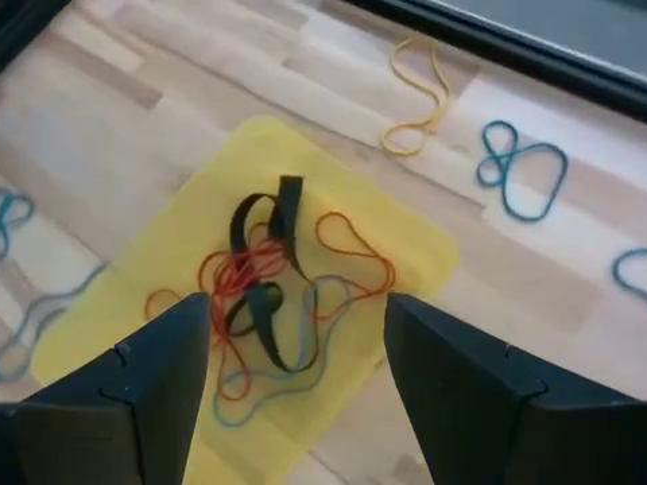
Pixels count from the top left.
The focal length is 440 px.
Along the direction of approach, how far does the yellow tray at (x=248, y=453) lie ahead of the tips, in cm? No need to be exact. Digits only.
15
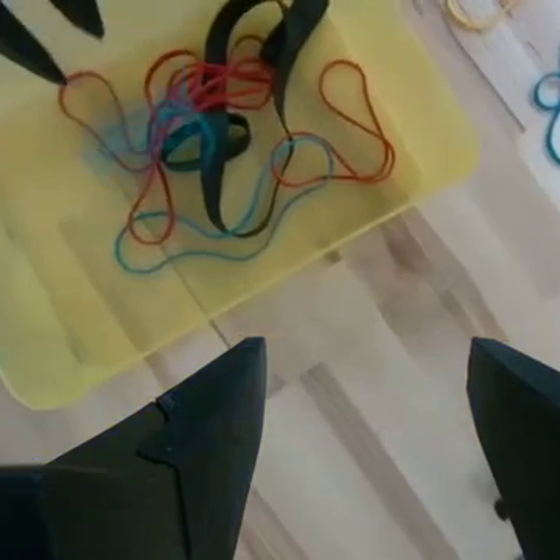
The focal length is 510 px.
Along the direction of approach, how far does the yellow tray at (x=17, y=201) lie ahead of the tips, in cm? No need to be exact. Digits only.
20
